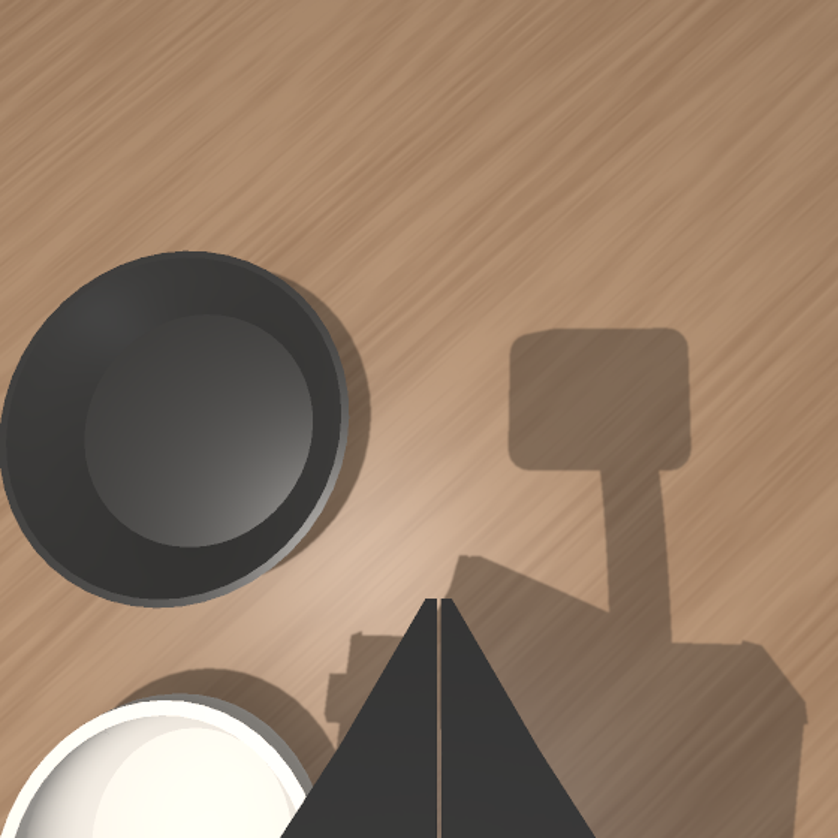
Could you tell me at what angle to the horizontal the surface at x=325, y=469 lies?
Approximately 50 degrees.
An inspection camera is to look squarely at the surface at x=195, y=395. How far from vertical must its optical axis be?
Approximately 0 degrees.
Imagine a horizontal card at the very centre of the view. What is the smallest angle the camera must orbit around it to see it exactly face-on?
Approximately 10 degrees.
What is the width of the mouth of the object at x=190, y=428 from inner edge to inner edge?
Approximately 11 cm.
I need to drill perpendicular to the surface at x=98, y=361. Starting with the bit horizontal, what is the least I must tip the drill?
Approximately 41 degrees.
